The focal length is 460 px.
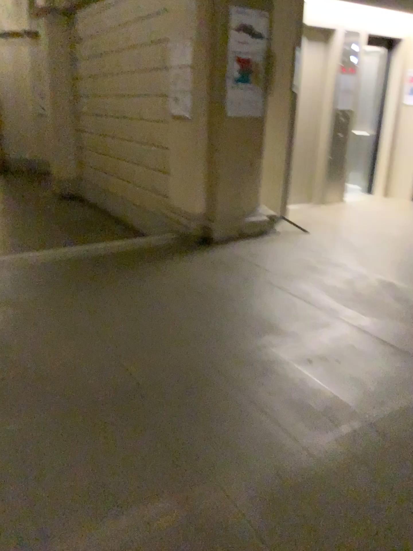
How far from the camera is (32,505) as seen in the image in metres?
1.57

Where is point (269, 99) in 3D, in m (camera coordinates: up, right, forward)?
(1.77, 0.66, 4.80)

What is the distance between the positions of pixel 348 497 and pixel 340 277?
2322 millimetres

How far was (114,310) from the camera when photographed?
120 inches

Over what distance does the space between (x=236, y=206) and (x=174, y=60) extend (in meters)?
1.53

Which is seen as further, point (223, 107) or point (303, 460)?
point (223, 107)

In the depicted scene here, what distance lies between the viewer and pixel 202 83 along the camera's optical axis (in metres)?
4.34

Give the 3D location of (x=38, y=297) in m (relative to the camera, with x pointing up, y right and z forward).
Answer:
(-0.19, -1.17, 3.23)

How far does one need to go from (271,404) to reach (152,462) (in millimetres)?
634

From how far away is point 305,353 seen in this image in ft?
8.46

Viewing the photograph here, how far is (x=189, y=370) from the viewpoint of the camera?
2387 mm

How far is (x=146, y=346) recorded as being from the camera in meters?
2.60

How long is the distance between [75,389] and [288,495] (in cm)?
110

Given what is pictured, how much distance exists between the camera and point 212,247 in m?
4.47

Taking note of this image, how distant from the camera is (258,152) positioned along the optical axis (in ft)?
15.4

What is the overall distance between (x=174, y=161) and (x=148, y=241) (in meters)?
0.88

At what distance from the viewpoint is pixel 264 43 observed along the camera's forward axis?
4414 mm

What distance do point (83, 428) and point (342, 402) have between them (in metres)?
1.16

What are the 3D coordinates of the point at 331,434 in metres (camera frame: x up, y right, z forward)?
(-0.69, 0.53, 1.94)

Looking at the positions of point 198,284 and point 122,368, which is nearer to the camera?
point 122,368

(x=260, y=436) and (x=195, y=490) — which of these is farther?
(x=260, y=436)

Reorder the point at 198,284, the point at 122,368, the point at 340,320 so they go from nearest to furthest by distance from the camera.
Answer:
the point at 122,368 < the point at 340,320 < the point at 198,284

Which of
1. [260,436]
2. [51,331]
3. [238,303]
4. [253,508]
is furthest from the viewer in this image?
[238,303]
